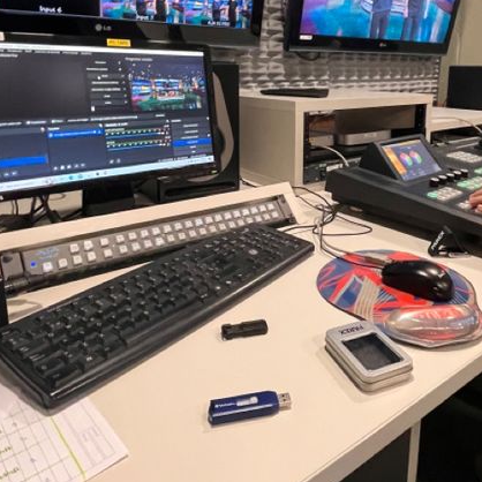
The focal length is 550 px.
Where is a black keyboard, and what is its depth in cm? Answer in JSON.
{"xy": [138, 311], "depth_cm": 60.8}
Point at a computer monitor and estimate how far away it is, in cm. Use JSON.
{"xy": [82, 115], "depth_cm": 80.9}
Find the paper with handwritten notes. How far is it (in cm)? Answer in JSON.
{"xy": [16, 477], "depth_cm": 44.0}
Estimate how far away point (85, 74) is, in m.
0.81
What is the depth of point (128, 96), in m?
0.85
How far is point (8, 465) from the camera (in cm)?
45.0
